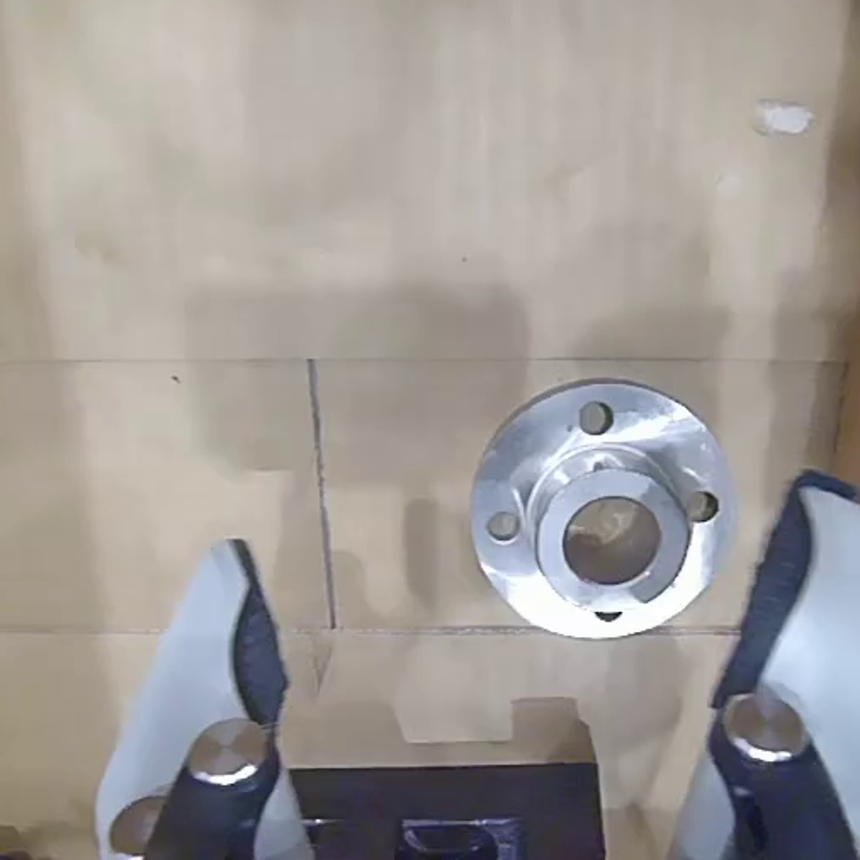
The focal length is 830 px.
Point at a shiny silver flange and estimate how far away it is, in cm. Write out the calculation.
Position in the image: (602, 524)
Endpoints: (471, 509), (733, 509)
Size in the image = 733 - 471 = 262 px
True size ≈ 5.7 cm
Distance = focal length * true size / size in the image = 830 * 5.7 / 262 = 18.1 cm
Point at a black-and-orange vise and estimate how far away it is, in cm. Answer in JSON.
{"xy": [451, 843], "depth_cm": 19.1}
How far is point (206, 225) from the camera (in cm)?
16.1
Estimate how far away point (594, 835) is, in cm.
18.4
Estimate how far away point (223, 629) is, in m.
0.108
